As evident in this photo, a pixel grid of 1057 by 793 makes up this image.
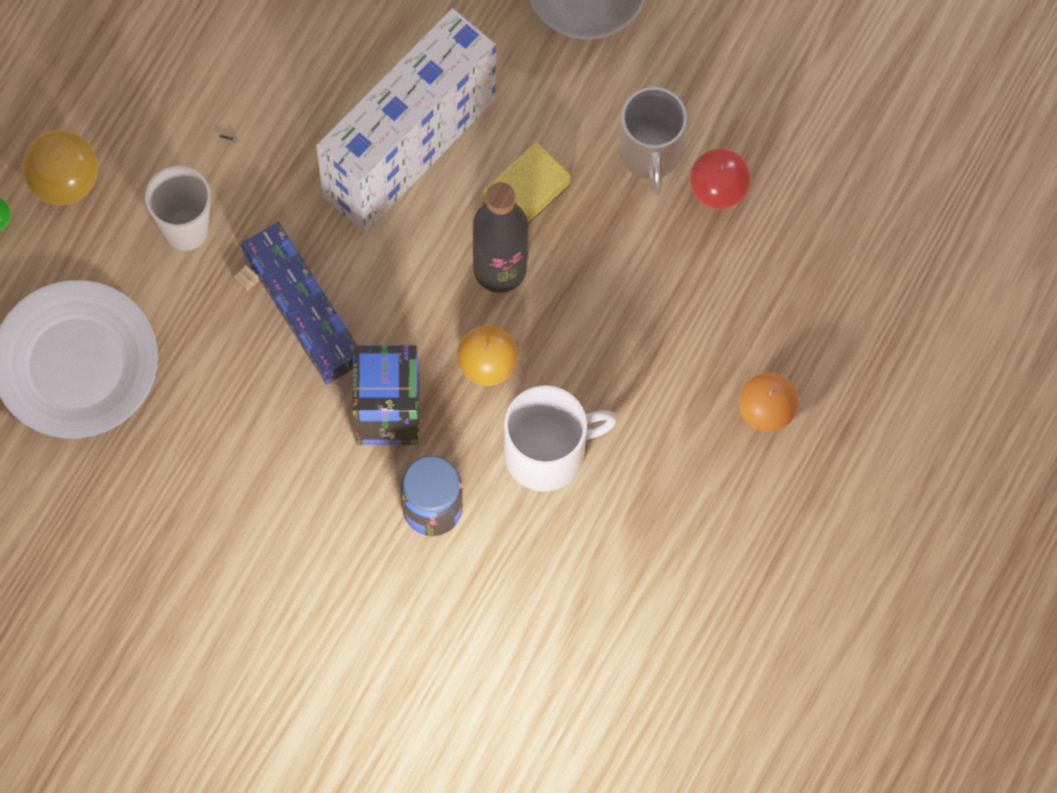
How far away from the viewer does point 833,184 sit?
4068mm

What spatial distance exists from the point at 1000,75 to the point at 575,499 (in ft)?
2.27

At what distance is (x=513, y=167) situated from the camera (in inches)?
158.78

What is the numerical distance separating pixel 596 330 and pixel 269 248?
372 mm

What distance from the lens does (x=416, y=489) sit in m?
3.85

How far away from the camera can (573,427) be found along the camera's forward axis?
156.23 inches

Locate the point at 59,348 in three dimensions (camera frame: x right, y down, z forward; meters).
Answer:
(-0.516, -0.053, 3.997)

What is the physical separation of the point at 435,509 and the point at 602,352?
0.971 ft

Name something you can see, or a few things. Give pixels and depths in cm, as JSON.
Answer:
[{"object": "mug", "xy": [652, 134], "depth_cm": 407.9}, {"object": "box", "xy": [300, 301], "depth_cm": 398.2}]

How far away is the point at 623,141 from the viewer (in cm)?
401.6

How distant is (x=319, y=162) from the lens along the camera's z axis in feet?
12.96

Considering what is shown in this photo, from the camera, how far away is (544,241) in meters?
4.04

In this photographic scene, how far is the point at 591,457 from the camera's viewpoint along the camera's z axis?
3971 mm

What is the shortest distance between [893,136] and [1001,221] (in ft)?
0.51

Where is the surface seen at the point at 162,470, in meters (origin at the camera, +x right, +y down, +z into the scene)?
(-0.399, 0.080, 3.962)
